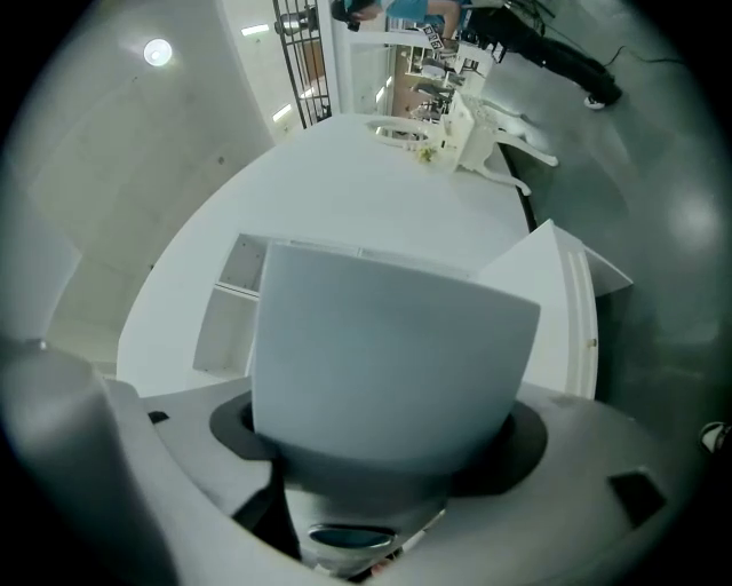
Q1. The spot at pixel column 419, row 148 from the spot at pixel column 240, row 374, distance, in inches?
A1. roughly 82.9 in

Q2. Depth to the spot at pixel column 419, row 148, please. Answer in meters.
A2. roughly 1.264 m

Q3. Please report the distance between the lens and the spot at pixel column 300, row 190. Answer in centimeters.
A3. roughly 108.2 cm

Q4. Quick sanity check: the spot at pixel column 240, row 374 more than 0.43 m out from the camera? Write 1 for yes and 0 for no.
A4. 1

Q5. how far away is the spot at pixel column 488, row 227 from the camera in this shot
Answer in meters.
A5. roughly 0.909 m

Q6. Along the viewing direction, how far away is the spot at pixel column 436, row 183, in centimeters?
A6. roughly 107.4 cm

